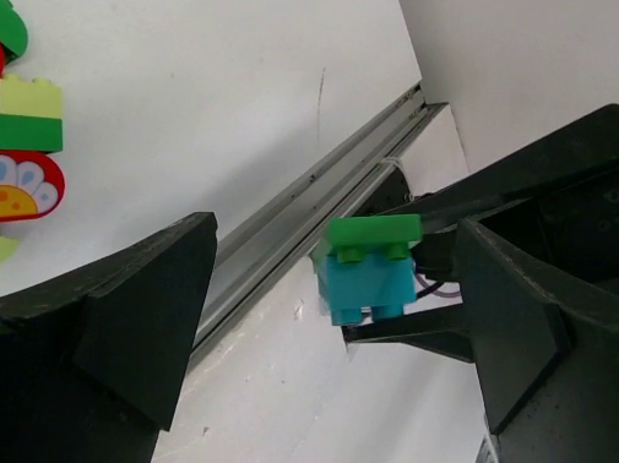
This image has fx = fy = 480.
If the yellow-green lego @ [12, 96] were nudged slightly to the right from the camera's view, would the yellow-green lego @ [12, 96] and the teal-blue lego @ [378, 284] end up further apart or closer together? closer together
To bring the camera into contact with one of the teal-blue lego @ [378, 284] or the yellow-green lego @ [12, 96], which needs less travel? the teal-blue lego
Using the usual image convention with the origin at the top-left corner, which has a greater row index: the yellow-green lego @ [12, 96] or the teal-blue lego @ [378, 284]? the teal-blue lego
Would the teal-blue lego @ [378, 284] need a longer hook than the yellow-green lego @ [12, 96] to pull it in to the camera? no
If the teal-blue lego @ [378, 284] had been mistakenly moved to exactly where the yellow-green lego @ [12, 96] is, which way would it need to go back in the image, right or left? right
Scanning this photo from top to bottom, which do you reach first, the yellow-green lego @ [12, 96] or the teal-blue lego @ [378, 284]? the yellow-green lego
